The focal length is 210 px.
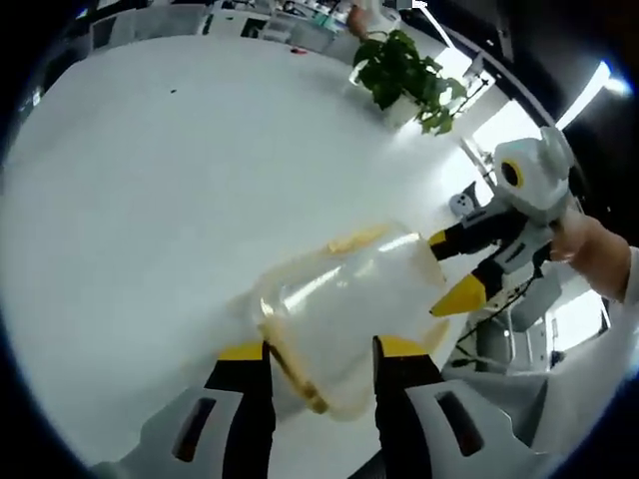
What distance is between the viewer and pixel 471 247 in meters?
0.191

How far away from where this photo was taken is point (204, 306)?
14.7 centimetres

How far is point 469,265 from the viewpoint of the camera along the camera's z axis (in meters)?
0.413

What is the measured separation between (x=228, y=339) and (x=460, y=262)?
450 mm

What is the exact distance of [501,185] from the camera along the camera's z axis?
15.2cm

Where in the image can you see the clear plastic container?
(344,304)

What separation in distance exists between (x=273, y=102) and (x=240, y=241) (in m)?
0.298

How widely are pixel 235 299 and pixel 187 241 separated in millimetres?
68

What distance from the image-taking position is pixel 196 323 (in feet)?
0.449

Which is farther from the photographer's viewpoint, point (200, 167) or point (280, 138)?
point (280, 138)

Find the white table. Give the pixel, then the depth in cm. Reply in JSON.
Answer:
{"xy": [150, 200], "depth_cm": 15.5}

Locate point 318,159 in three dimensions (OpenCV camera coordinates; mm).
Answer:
(-10, -122, 304)

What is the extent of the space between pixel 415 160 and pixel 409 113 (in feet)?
0.463

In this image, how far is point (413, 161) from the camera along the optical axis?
51.4 centimetres

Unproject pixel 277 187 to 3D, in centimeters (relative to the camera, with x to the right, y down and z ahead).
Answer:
(-5.6, -6.2, 24.0)

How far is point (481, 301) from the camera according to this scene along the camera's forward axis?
5.25 inches

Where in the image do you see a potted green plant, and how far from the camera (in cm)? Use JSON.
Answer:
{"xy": [407, 75], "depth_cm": 39.3}

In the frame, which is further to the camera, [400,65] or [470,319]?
[470,319]

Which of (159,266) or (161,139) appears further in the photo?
(161,139)

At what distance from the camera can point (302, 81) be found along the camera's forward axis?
45.2 cm
